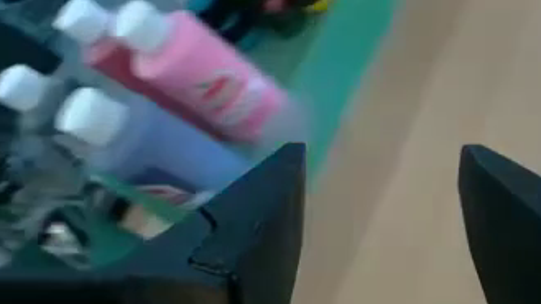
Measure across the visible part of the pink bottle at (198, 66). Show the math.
True span: about 4.8 cm
Edges: (175, 101), (217, 38)
Span in the image = sqrt((217 - 175)^2 + (101 - 38)^2) = 76 px
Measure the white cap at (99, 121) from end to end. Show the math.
True span: about 3.3 cm
Edges: (65, 102), (118, 132)
Span in the image = sqrt((118 - 65)^2 + (132 - 102)^2) = 61 px
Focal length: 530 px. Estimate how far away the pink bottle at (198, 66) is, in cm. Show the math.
Depth = focal length * true span / span in the image = 530 * 4.8 / 76 = 33.5 cm
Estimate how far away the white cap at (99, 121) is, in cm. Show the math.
Depth = focal length * true span / span in the image = 530 * 3.3 / 61 = 28.7 cm
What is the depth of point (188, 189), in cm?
32.6
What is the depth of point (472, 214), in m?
0.098
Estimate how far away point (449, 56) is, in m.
0.382
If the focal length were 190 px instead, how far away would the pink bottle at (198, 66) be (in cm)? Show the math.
Depth = focal length * true span / span in the image = 190 * 4.8 / 76 = 12.0 cm
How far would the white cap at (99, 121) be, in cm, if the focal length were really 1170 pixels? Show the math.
Depth = focal length * true span / span in the image = 1170 * 3.3 / 61 = 63.3 cm
